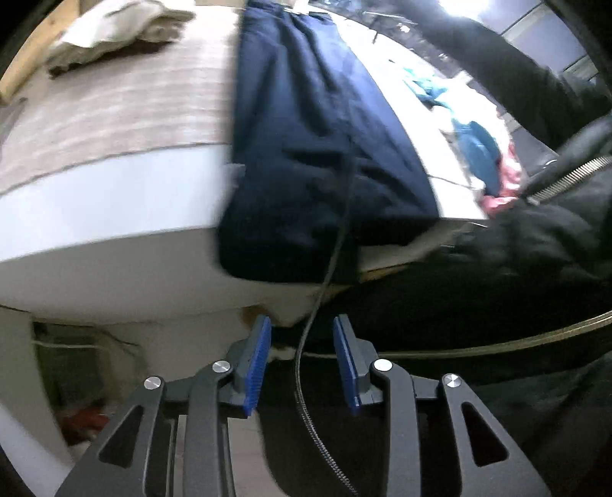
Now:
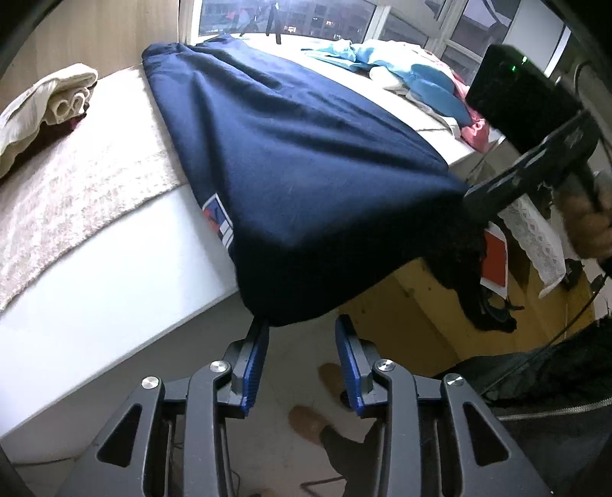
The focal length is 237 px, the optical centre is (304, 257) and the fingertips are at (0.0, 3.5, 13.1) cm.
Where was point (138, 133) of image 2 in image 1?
[212, 84]
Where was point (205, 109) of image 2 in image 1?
[265, 88]
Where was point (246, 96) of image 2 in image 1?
[303, 91]
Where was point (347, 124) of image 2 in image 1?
[364, 149]
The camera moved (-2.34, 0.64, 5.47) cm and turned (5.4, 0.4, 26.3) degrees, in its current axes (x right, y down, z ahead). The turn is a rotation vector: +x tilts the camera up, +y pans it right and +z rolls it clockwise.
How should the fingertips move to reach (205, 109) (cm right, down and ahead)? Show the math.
Match in image 1: (265, 88)
Lens distortion: large, but it mostly cancels out here
With the camera's turn undone = (265, 88) rotated by (-5.4, -0.4, -26.3) degrees = (203, 151)
Parallax in y = 151 − 109 = 42 px
Pixels from centre = 151 − 257 = -106 px
Depth = (focal length × move down − pixels from centre × move ahead) / parallax = (237 × 0.64 − (-106) × 5.47) / 42 = (151.68 − (-579.82)) / 42 = 731.5 / 42 = 17.4 cm
Right of the camera ≈ -9.2 cm
Down from the camera ≈ -13.7 cm
From the fingertips = (right, down, depth) − fingertips = (-9.2, -13.7, 17.4) − (0.0, 3.5, 13.1) = (-9.2, -17.2, 4.3) cm
Between the fingers? no
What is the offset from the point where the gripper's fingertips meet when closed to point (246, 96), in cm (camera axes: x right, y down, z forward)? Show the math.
Match in image 1: (303, 91)
Lens distortion: large, but it mostly cancels out here
With the camera's turn undone = (303, 91) rotated by (-5.4, -0.4, -26.3) degrees = (237, 138)
Parallax in y = 138 − 96 = 42 px
Pixels from centre = 138 − 257 = -119 px
Depth = (focal length × move down − pixels from centre × move ahead) / parallax = (237 × 0.64 − (-119) × 5.47) / 42 = (151.68 − (-650.93)) / 42 = 802.61 / 42 = 19.1 cm
Right of the camera ≈ -5.8 cm
Down from the camera ≈ -16.0 cm
From the fingertips = (right, down, depth) − fingertips = (-5.8, -16.0, 19.1) − (0.0, 3.5, 13.1) = (-5.8, -19.5, 6.0) cm
Between the fingers? no
